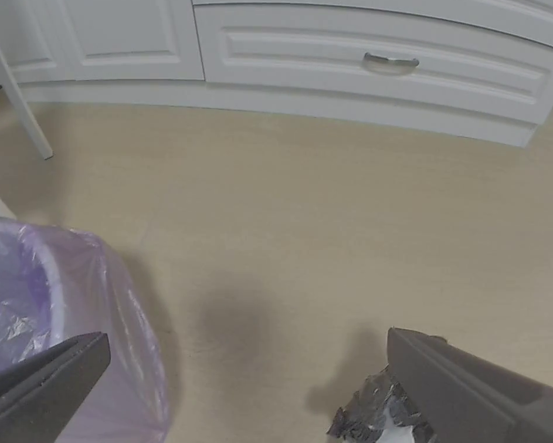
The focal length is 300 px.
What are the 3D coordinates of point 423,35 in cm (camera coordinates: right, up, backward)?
(28.3, 33.5, -48.0)

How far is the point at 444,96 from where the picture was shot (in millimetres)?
572

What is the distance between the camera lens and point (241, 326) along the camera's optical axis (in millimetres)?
415

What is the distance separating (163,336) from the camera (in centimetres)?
40.3

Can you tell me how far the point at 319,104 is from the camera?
663 mm

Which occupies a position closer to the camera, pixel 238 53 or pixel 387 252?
pixel 387 252

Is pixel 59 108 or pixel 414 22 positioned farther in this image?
pixel 59 108

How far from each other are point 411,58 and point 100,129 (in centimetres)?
74.7

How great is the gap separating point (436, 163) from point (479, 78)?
0.199 metres

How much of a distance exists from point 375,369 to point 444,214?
30.6cm

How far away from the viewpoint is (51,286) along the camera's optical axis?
0.186 m

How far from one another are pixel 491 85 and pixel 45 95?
1218 millimetres

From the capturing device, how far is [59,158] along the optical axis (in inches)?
24.43

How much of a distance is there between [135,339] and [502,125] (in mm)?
807

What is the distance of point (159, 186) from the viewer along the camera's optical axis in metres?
0.567

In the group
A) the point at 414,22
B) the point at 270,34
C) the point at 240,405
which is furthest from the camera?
the point at 270,34

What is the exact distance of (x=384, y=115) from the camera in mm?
652

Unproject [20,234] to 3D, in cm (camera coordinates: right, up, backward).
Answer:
(-21.9, -1.7, -20.9)

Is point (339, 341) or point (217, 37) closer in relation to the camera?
point (339, 341)

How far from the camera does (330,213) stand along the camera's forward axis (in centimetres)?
53.1

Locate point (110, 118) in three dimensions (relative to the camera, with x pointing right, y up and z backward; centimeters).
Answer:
(-44.2, 26.8, -70.9)

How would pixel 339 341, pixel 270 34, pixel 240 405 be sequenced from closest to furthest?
pixel 240 405 → pixel 339 341 → pixel 270 34

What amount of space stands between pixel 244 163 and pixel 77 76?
56.1 cm
